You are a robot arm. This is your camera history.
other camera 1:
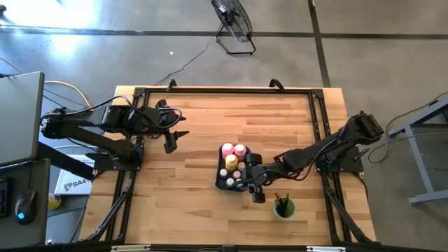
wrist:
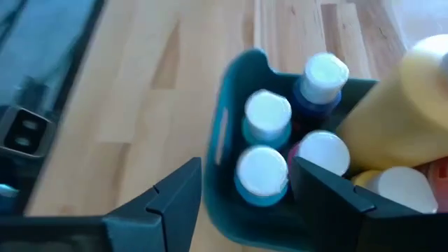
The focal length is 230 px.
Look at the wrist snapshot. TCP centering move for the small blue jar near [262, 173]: Right 0.3 in; down 0.5 in.
